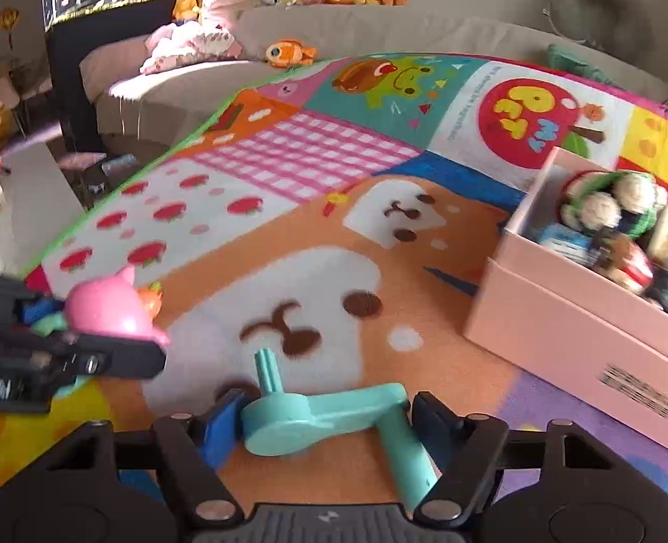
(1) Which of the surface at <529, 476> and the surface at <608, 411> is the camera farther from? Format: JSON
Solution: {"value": "surface at <608, 411>"}
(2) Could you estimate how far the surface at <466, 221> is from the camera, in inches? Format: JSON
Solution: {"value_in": 11.6}
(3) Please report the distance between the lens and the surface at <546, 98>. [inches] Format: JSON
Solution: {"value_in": 14.1}
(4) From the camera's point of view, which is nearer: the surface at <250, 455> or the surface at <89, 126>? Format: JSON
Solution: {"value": "surface at <250, 455>"}
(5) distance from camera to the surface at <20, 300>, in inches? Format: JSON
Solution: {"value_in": 5.4}
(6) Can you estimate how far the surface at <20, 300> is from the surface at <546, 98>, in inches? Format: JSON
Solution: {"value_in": 19.6}
